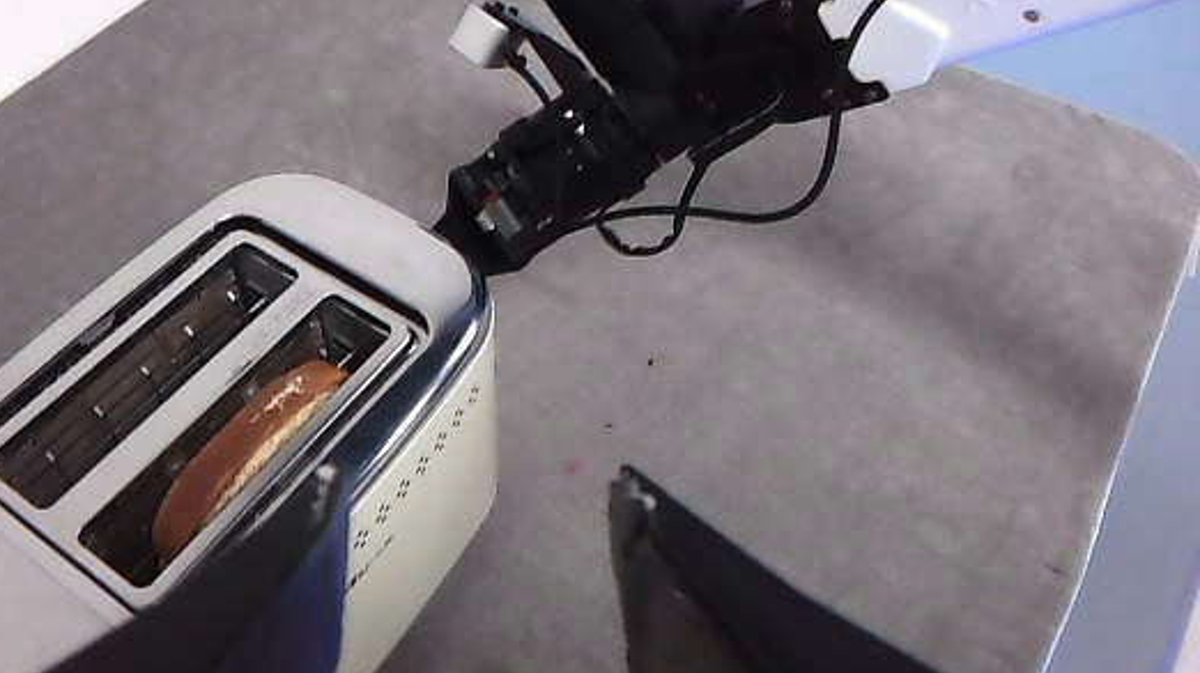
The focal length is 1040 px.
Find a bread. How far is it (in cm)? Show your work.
Position in the image: (288, 400)
Opposite edges: (153, 537), (326, 363)
Size in the image = sqrt((326 - 153)^2 + (537 - 363)^2) = 245 px
Physical size: about 9.8 cm
Depth = focal length * physical size / size in the image = 1040 * 9.8 / 245 = 41.6 cm
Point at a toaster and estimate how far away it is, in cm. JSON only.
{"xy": [8, 534], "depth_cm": 38.2}
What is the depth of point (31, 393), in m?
0.429
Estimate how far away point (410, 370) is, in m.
0.424
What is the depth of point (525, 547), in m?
0.569
